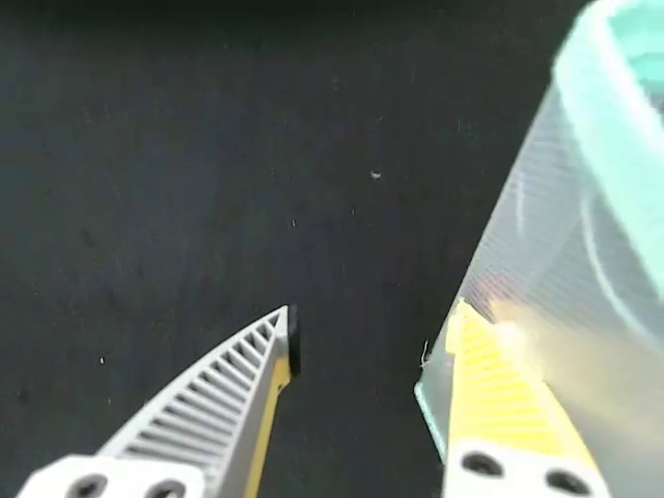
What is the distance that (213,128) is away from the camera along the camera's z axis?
0.314 m

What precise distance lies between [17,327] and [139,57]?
19.9cm

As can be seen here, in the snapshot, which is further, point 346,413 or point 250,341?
point 346,413

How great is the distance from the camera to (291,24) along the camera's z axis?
352 millimetres

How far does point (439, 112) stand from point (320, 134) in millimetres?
83

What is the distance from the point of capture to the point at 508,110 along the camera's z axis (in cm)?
32.2

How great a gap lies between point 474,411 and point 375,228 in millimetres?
198

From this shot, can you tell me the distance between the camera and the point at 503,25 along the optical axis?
1.162 ft

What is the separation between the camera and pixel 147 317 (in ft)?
0.849

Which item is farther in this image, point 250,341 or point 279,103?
point 279,103

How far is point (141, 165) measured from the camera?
301 mm

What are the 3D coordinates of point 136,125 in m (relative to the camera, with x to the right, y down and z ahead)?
(-0.122, -0.078, 0.315)

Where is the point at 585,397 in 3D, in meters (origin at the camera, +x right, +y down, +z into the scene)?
(0.050, 0.029, 0.089)

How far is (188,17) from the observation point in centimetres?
35.5

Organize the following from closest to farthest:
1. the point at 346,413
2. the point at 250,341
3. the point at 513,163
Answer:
the point at 250,341 → the point at 346,413 → the point at 513,163

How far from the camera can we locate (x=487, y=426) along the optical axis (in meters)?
0.084

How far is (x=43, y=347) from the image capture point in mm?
252

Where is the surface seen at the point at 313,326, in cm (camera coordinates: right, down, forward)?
(-0.4, 4.6, 25.8)

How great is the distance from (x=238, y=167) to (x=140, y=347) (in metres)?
0.122

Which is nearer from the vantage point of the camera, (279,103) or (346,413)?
(346,413)

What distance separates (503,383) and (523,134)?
26.0 cm

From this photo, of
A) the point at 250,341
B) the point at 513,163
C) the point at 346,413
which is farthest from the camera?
the point at 513,163

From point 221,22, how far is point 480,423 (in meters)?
0.348
